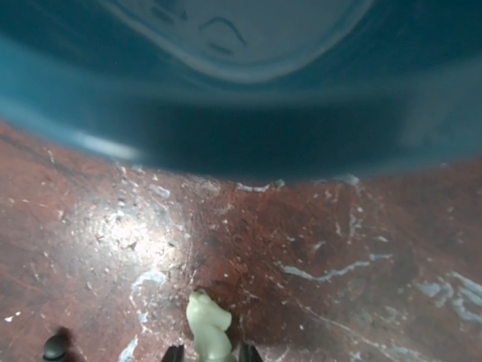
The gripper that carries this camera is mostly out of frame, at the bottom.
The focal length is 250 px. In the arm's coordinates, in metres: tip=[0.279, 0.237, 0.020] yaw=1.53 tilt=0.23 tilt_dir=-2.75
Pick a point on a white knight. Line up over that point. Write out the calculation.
White knight: pixel (213, 343)
Spot straight below the gripper: (211, 352)
Offset right in the image ≈ 0.000 m
Offset up in the image ≈ 0.003 m
Image right, in the arm's axes = (cos(yaw), sin(yaw)) = (cos(1.53), sin(1.53)) = (0.041, 0.999)
Image up, in the arm's axes = (-sin(yaw), cos(yaw)) = (-0.999, 0.041)
Move = offset right × image right + offset up × image up = 0.000 × (0.041, 0.999) + 0.003 × (-0.999, 0.041) = (-0.003, 0.000) m
New position = tip + move = (0.279, 0.237) + (-0.003, 0.000) = (0.276, 0.237) m
Distance to move = √((-0.003)² + 0.000²) = 0.003 m
Lined up before the move (within 0.02 m)? 0.003 < 0.02, so yes
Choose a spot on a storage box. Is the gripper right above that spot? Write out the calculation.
Storage box: pixel (207, 126)
Spot straight below the gripper: (211, 352)
Offset right in the image ≈ -0.002 m
Offset up in the image ≈ 0.079 m
Image right, in the arm's axes = (cos(yaw), sin(yaw)) = (cos(1.53), sin(1.53)) = (0.041, 0.999)
Image up, in the arm's axes = (-sin(yaw), cos(yaw)) = (-0.999, 0.041)
Move = offset right × image right + offset up × image up = -0.002 × (0.041, 0.999) + 0.079 × (-0.999, 0.041) = (-0.079, 0.001) m
New position = tip + move = (0.279, 0.237) + (-0.079, 0.001) = (0.200, 0.238) m
Distance to move = √((-0.079)² + 0.001²) = 0.079 m
Lined up (within 0.02 m)? 0.079 ≥ 0.02, so no
